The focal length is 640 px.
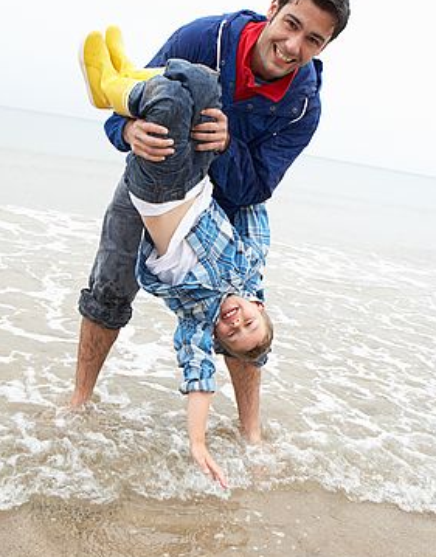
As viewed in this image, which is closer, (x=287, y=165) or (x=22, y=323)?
(x=287, y=165)

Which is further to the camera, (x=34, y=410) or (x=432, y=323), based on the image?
(x=432, y=323)

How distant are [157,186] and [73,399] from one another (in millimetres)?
1379

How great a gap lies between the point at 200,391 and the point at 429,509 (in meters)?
1.24

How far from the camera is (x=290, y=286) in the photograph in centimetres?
729

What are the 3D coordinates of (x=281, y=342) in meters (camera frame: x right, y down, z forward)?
(0.52, 0.51, 5.22)

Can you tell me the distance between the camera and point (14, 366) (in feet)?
12.7

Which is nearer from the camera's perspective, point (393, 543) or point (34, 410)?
point (393, 543)

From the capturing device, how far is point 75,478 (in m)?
2.83

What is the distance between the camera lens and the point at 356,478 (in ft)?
10.7

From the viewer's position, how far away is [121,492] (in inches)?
111

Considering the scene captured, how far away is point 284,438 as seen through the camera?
3564 millimetres

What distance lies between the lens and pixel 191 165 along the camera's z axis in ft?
8.71

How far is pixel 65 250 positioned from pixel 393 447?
461cm

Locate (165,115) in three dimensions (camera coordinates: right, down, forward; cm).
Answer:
(-20, -62, 238)

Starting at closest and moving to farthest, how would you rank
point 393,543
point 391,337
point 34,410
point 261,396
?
point 393,543 → point 34,410 → point 261,396 → point 391,337

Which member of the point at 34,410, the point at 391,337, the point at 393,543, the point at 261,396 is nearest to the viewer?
the point at 393,543

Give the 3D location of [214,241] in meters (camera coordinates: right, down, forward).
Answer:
(-0.01, -0.18, 3.00)

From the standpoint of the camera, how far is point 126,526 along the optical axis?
8.51 feet

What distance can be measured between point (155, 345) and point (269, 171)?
2067 mm

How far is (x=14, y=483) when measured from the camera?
107 inches

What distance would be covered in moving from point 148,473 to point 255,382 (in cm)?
74

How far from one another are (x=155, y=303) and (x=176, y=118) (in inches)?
138
